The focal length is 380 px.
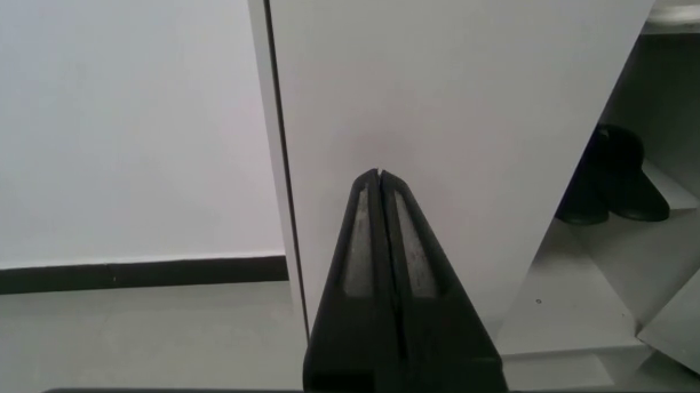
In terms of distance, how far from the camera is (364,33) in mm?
227

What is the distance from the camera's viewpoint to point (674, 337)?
49.6cm

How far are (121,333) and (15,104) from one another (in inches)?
16.77

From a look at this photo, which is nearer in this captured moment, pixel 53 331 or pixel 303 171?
pixel 303 171

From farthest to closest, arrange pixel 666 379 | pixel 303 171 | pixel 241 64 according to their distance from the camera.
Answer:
pixel 666 379
pixel 241 64
pixel 303 171

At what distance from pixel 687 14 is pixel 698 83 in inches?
10.01

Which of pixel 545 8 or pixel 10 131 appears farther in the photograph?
pixel 10 131

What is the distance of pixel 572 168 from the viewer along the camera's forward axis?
31.4 centimetres

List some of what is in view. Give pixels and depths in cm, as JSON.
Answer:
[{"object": "closed door", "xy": [443, 81], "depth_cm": 25.3}]

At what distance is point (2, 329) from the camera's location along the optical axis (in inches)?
27.69

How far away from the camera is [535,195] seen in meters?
0.33

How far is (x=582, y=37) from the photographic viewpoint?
244 millimetres

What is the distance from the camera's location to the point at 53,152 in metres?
0.58

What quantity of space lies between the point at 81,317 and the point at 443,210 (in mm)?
752

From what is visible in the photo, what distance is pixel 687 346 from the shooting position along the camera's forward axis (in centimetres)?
48.8

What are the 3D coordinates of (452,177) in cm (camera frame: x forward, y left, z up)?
(30.6, -8.3, 1.5)

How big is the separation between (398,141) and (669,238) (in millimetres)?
459

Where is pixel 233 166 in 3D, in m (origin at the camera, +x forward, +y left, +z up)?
(0.614, 0.190, 0.050)
